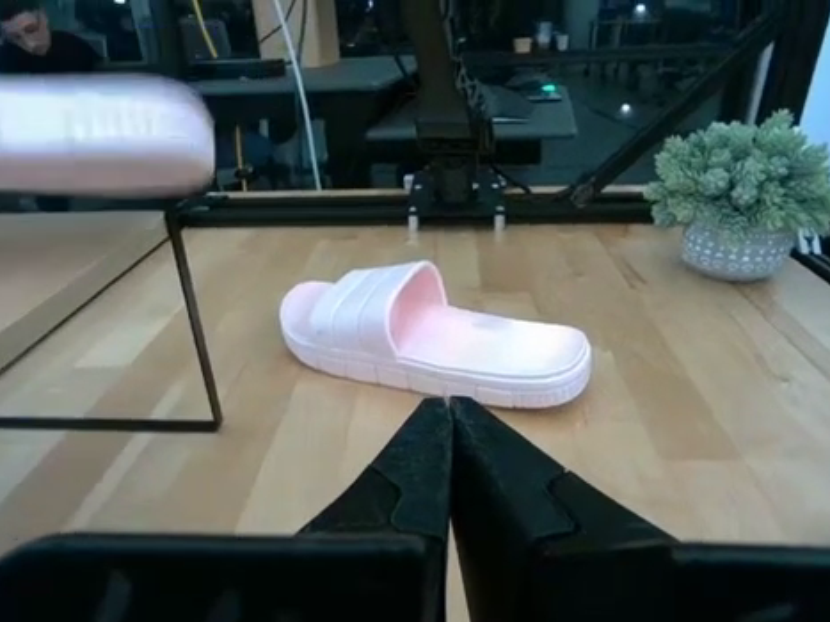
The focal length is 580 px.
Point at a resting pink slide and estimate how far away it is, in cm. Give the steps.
Pixel: (432, 338)
Edge pixels: (283, 298), (591, 360)
Span in the image = √((591 - 283)² + (360 - 298)²) = 314 px
True span ≈ 24.1 cm
Distance from the camera = focal length · true span / span in the image = 580 · 24.1 / 314 = 44.5 cm
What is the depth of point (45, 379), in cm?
43.3
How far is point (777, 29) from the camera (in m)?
0.60
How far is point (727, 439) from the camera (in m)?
0.35
